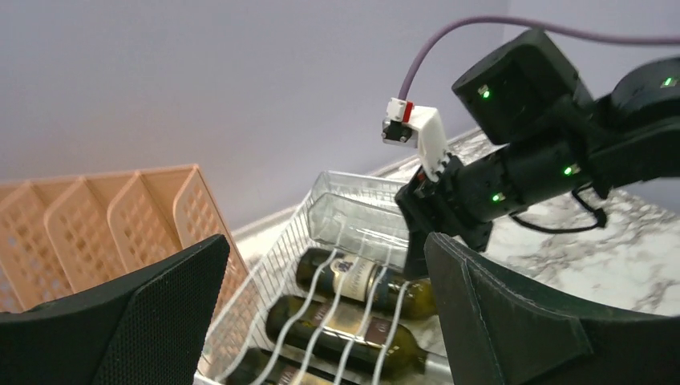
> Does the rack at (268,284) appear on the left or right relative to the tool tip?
The rack at (268,284)? left.
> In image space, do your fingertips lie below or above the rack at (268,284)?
The fingertips appear above the rack at (268,284) in the shot.
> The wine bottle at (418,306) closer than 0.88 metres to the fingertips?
yes
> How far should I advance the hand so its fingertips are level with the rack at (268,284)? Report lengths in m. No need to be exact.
Approximately 0.14 metres.
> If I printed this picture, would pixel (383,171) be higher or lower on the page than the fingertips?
Pixel (383,171) is higher in the picture.
